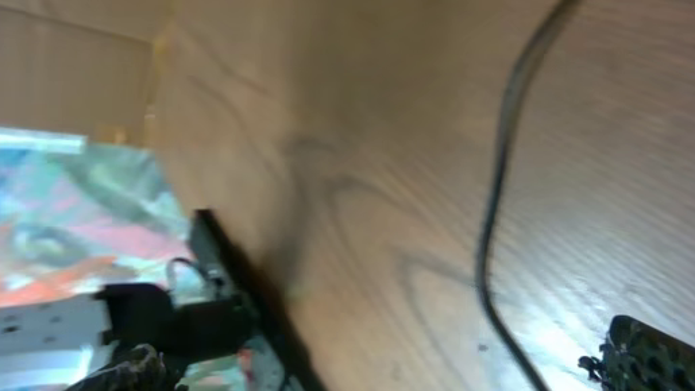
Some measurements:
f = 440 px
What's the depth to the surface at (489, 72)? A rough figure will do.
29cm
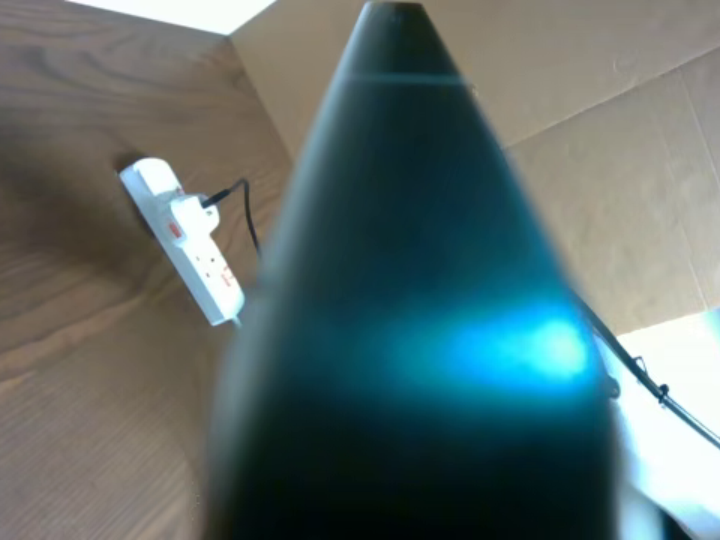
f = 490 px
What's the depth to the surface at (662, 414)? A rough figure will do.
29cm
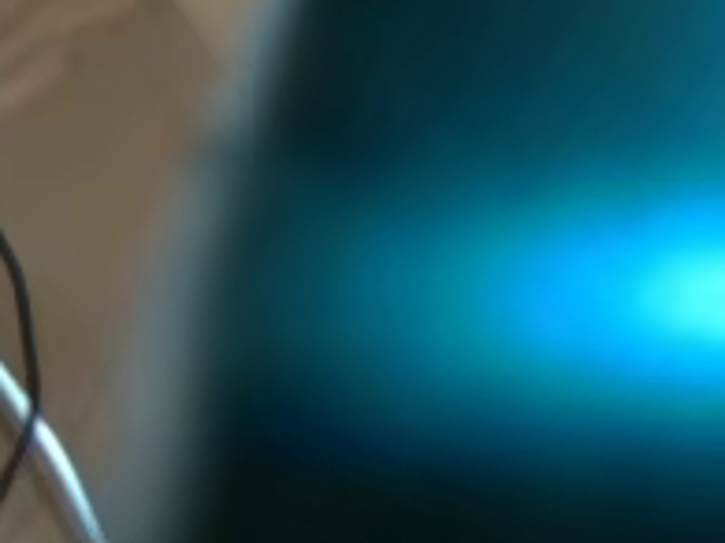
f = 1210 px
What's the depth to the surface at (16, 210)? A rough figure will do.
70cm
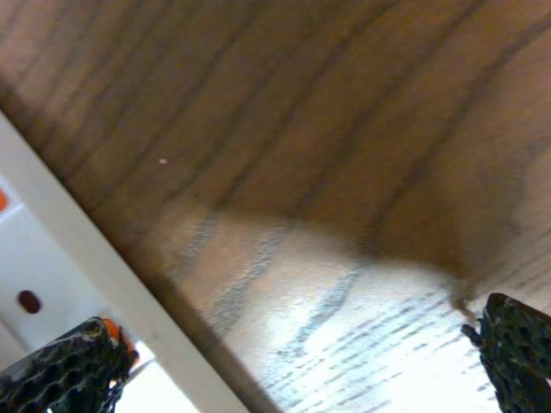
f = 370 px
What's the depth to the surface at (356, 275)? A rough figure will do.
11cm
